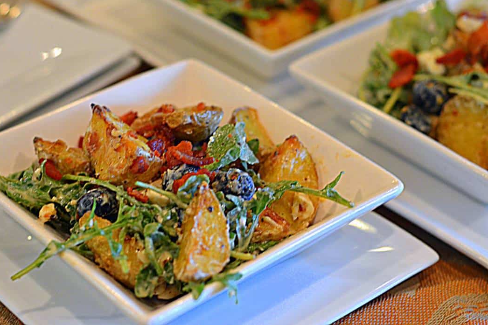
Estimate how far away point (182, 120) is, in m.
0.641
